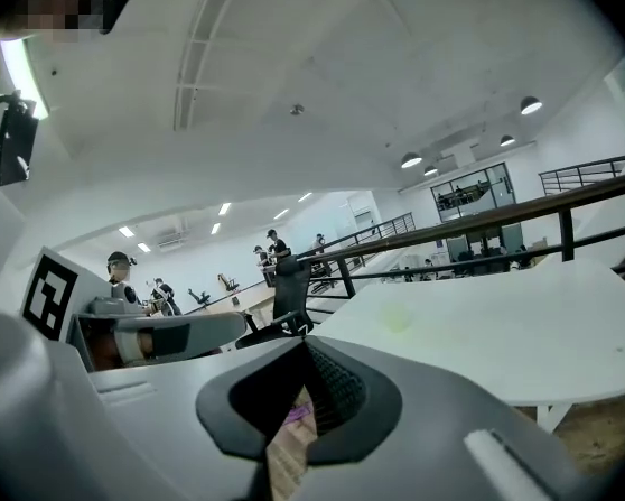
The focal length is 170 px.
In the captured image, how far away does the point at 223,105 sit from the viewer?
5.991 feet

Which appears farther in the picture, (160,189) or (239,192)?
(239,192)

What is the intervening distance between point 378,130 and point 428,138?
1.875m

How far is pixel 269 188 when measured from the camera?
8.758 ft

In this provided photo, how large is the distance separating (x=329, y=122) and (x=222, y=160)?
217.4 centimetres

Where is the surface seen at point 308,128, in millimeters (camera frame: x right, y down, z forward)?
(-64, -2390, 2924)

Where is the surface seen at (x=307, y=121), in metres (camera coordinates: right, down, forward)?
(-0.080, -2.404, 2.742)

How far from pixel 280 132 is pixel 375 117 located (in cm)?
203.0

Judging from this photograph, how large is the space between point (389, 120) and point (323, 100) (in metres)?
1.717

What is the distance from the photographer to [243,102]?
6.269 feet

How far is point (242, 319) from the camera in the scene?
0.127 metres

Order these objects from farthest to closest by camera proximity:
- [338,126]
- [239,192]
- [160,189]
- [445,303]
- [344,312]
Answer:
[338,126] → [239,192] → [160,189] → [344,312] → [445,303]

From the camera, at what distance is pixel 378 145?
3.912 m

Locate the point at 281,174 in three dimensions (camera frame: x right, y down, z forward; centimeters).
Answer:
(-53.2, -133.6, 280.5)

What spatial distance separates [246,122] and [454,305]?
3.317m

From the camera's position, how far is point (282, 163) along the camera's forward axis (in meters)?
2.807

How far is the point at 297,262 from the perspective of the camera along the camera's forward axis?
5.061 feet

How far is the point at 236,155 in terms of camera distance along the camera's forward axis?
2322 millimetres

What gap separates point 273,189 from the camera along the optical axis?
2.720 m

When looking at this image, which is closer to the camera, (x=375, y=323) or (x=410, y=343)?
(x=410, y=343)

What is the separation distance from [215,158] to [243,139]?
586mm

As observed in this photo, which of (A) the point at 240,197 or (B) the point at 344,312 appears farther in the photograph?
(A) the point at 240,197

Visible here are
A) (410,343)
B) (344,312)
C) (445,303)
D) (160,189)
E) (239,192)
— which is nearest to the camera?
(410,343)
